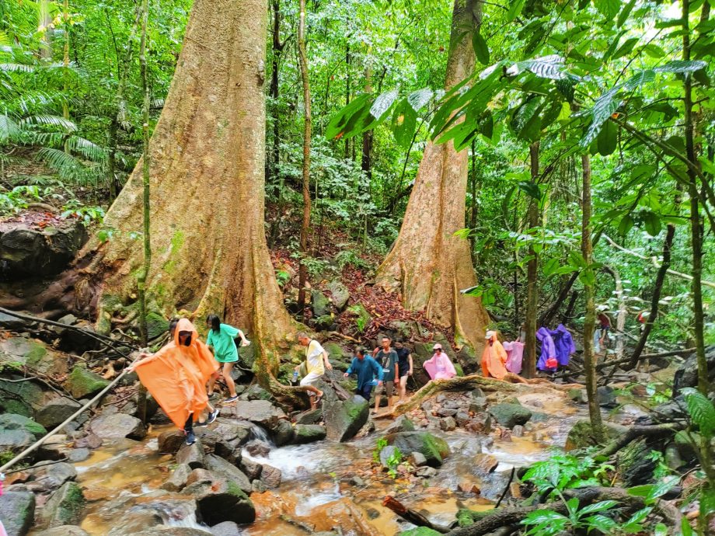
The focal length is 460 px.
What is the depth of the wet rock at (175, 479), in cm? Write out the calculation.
Edge pixels: (188, 464), (169, 491)
Actual span: about 33.1 cm
Span in the image = sqrt((188 - 169)^2 + (491 - 464)^2) = 33 px
Distance = focal length * actual span / span in the image = 460 * 33.1 / 33 = 461.4 cm
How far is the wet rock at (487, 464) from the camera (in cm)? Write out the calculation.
Edge pixels: (473, 463), (498, 463)
Actual span: about 33.4 cm
Span in the image = 498 - 473 = 25 px
Distance = focal length * actual span / span in the image = 460 * 33.4 / 25 = 614.6 cm
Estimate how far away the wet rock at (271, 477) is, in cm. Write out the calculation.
Edge pixels: (269, 465), (269, 488)
Actual span: about 28.5 cm
Span in the image = 488 - 465 = 23 px
Distance = focal length * actual span / span in the image = 460 * 28.5 / 23 = 570.0 cm
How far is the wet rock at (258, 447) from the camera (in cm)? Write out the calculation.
Edge pixels: (245, 448), (270, 448)
Actual span: about 34.7 cm
Span in the image = 270 - 245 = 25 px
Distance = focal length * actual span / span in the image = 460 * 34.7 / 25 = 638.5 cm
